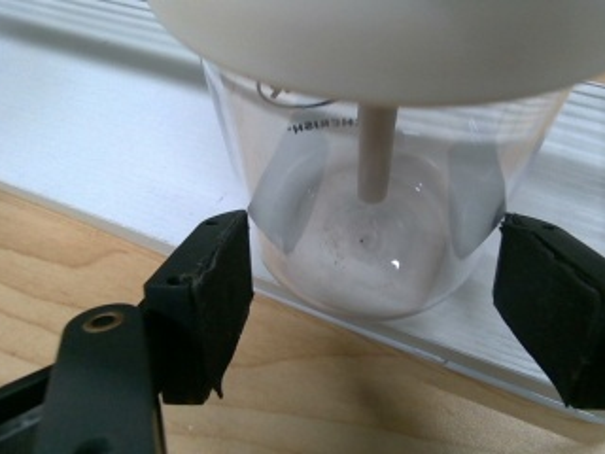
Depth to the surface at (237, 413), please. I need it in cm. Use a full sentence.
The distance from the camera to the surface at (237, 413) is 12.6 centimeters.

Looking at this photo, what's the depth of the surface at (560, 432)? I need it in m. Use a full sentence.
The camera is separated from the surface at (560, 432) by 0.113 meters.

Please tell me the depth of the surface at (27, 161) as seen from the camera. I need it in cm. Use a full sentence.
From where the picture was taken, the surface at (27, 161) is about 17.7 centimeters away.

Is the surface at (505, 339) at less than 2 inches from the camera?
Nope.

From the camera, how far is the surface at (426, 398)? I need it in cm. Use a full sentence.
The z-distance from the camera to the surface at (426, 398) is 12.3 centimeters.

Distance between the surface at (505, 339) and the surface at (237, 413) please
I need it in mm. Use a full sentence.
In the real scene, the surface at (505, 339) and the surface at (237, 413) are separated by 83 millimeters, point to point.

